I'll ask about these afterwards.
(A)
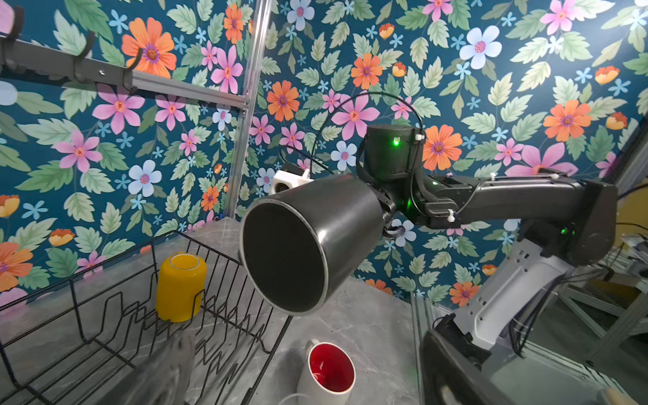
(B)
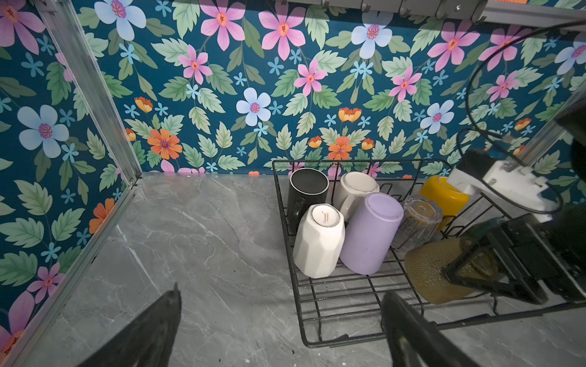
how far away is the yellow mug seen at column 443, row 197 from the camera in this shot 41.5 centimeters
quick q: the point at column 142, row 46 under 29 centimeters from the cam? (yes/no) No
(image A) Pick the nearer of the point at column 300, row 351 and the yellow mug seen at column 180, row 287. The yellow mug seen at column 180, row 287
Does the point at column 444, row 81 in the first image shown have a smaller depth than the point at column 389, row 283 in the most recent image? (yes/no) No
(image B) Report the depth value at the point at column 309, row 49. 45.0 centimeters
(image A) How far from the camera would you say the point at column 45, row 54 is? 31.8 centimeters
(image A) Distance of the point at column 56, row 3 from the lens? 33.9 centimeters
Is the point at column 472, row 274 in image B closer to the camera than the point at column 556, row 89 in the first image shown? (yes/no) Yes
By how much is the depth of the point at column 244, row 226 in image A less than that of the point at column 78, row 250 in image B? 27.1 centimeters
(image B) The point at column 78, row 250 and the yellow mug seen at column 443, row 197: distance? 78.2 centimeters
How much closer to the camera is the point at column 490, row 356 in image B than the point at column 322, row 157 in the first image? 49.0 centimeters
